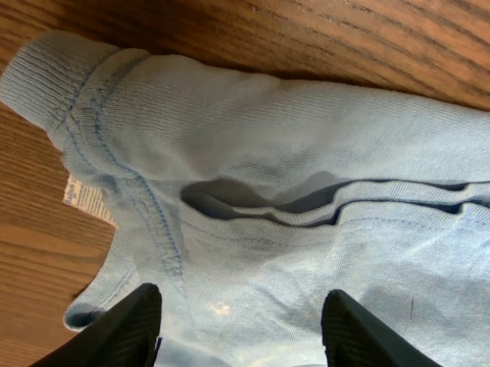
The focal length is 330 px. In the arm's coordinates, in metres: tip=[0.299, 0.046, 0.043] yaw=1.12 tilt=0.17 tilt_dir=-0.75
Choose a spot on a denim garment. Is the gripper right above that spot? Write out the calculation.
Denim garment: at (296, 189)
Where the gripper would land: (248, 202)
Error right in the picture ~ 0.018 m
Error up in the picture ~ 0.008 m
Picture right, in the arm's axes = (cos(yaw), sin(yaw)) = (cos(1.12), sin(1.12)) = (0.436, 0.900)
Picture up, in the arm's axes = (-sin(yaw), cos(yaw)) = (-0.900, 0.436)
Move = error right * picture right + error up * picture up = 0.018 * (0.436, 0.900) + 0.008 * (-0.900, 0.436) = (0.001, 0.020) m
Target = tip + move = (0.299, 0.046) + (0.001, 0.020) = (0.300, 0.066) m
Length of the move = sqrt(0.001**2 + 0.020**2) = 0.02002 m
Lined up (within 0.02 m)? 0.02002 >= 0.02, so no
